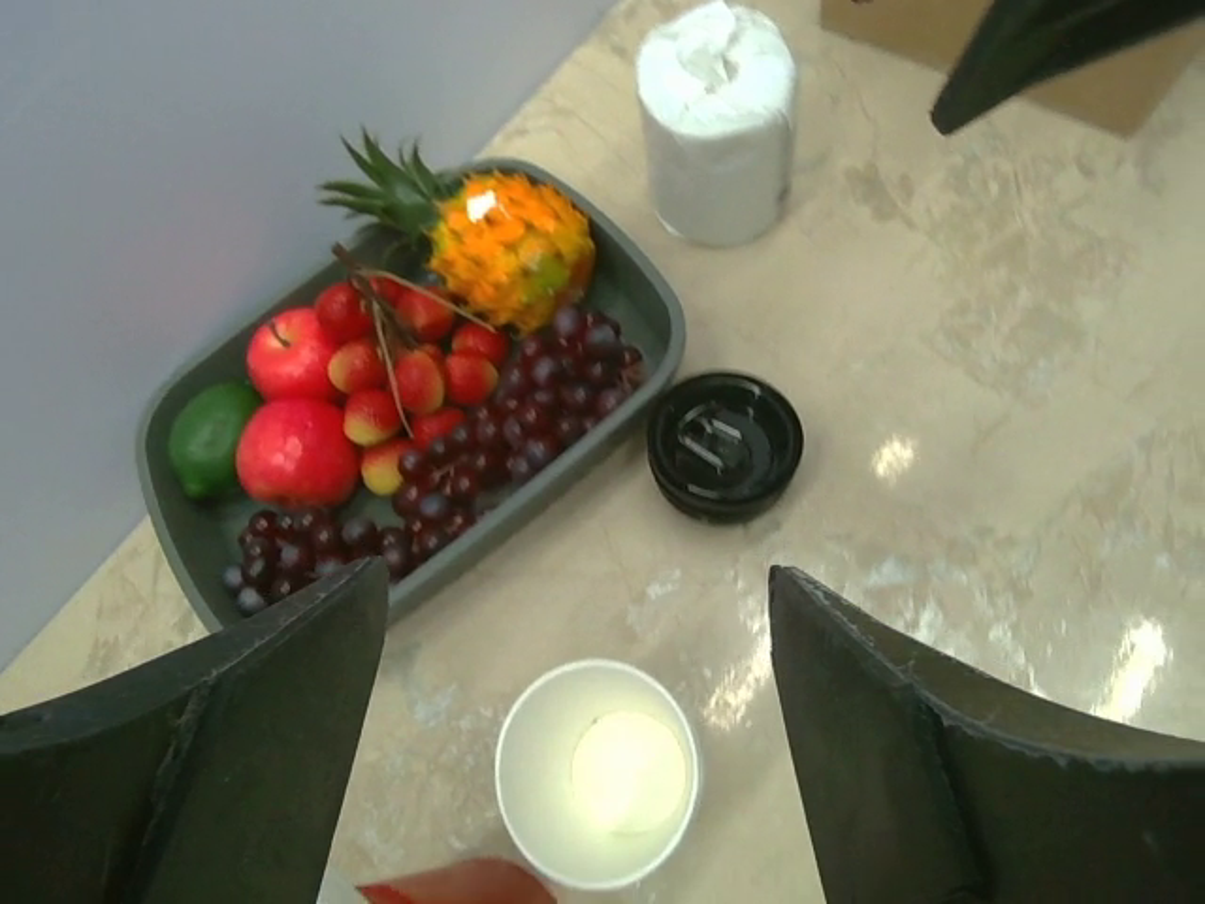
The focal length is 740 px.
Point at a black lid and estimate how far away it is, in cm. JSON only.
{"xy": [725, 434], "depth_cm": 44.8}
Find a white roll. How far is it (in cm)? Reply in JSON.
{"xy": [718, 76], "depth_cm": 46.1}
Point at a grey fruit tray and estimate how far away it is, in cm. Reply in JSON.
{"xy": [198, 535], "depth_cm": 48.7}
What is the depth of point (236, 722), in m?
0.087
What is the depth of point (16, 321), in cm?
43.2
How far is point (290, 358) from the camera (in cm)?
49.5
